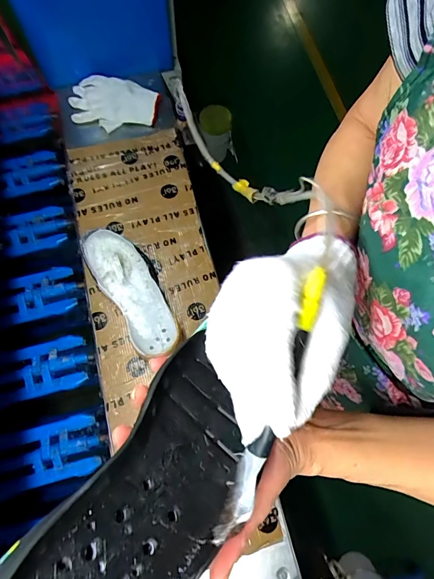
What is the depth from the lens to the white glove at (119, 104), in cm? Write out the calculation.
Edge pixels: (68, 98), (155, 115)
Actual span across the view ≈ 19.8 cm
Span in pixels = √((155 - 68)² + (115 - 98)²) = 89 px
Focal length ≈ 370 px
Depth = focal length · actual span / span in pixels = 370 · 19.8 / 89 = 82.3 cm
